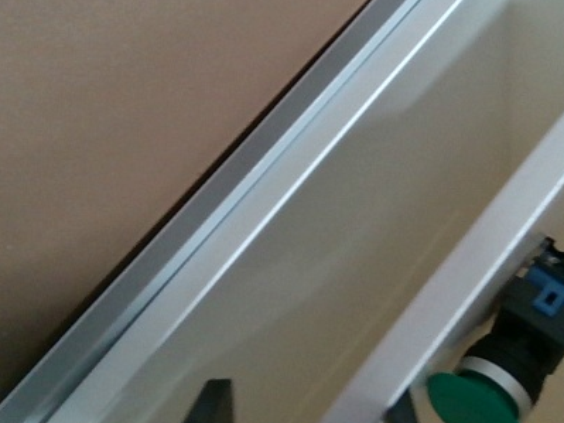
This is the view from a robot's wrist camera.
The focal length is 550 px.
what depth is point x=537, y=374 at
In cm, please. 19 cm.
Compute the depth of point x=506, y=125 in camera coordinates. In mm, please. 272 mm.
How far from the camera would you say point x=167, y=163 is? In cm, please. 17 cm.
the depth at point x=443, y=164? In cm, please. 24 cm.
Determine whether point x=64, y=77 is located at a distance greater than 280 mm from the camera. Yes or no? No.
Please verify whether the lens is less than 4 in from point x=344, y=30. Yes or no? No.
